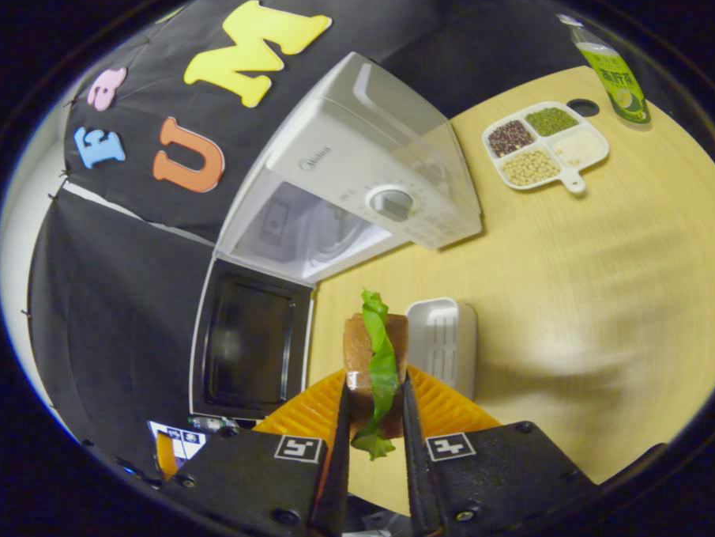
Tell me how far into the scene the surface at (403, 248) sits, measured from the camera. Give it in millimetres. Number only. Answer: 400
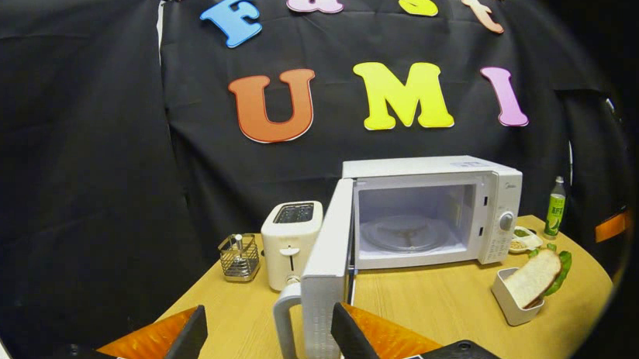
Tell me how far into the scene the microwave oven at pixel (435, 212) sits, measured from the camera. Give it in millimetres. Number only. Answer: 681
